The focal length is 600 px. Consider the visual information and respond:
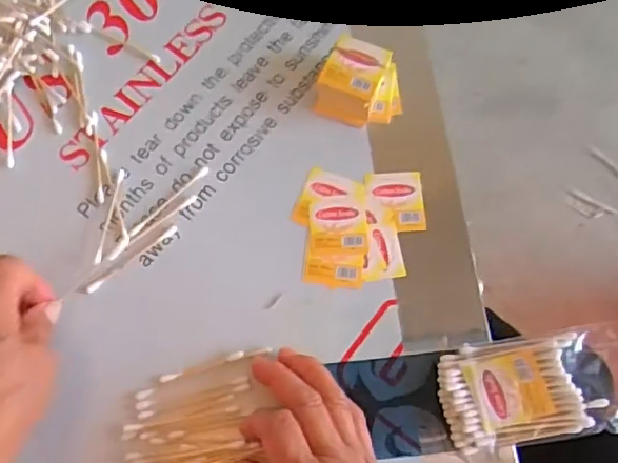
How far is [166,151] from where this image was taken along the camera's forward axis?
424 millimetres

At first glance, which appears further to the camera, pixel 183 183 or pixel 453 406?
pixel 183 183

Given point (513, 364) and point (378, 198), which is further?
point (378, 198)

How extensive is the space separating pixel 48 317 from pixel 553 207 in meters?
0.778

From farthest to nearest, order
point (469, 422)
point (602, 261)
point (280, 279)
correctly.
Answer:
point (602, 261) → point (280, 279) → point (469, 422)

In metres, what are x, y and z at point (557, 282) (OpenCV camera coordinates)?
(0.356, 0.073, 0.876)

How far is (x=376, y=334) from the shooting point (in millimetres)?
391

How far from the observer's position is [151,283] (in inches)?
15.54

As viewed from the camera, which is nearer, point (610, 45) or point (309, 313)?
point (309, 313)

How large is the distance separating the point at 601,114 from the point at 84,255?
867 mm

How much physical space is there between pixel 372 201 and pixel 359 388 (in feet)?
0.414

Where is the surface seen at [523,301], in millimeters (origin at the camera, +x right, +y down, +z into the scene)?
(309, 101, 878)

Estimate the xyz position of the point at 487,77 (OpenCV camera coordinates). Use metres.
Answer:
(0.278, -0.240, 0.944)

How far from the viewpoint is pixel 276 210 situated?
0.414 metres

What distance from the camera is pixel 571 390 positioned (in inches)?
14.34

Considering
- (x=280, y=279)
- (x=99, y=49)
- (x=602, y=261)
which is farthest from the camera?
(x=602, y=261)

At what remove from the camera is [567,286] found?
2.859 feet

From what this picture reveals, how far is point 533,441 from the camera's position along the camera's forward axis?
368mm

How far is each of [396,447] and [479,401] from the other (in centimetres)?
5.8

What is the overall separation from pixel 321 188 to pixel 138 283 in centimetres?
14.1

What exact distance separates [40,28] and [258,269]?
249mm

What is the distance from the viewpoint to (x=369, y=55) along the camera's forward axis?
16.78 inches

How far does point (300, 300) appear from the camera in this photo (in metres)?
0.396
